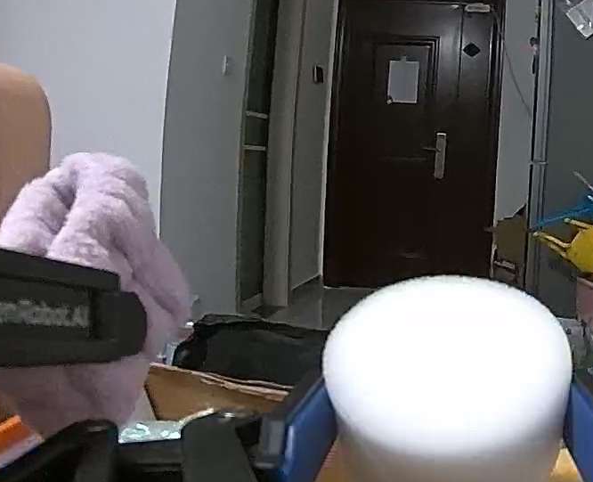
(1) Along the viewing direction, how far away is the lilac cloth at (93, 245)? Give it in cm. Format: JSON
Solution: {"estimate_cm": 18.9}
(2) The white foam cylinder at (447, 396) vs the dark door at (414, 156): is the first one farther from the camera? Format: JSON
Solution: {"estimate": false}
(3) What margin of depth does pixel (375, 125) have over pixel (498, 450)? Give it in cm. Format: JSON
Solution: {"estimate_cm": 443.5}
(4) Estimate depth: pixel (43, 194). Give it in cm. Format: JSON
Solution: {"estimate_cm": 21.5}
(5) Say how far the lilac cloth at (93, 245) is from the white foam cylinder at (447, 396). Give it in cm. Format: JSON
Solution: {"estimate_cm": 11.5}
(6) How much extra depth does pixel (347, 143) have over pixel (103, 23)? Give it in cm. Format: JSON
Solution: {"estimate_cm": 200.0}
(7) What is the distance between the camera and pixel (115, 172)? Give it in cm. Format: JSON
Solution: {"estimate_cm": 21.2}
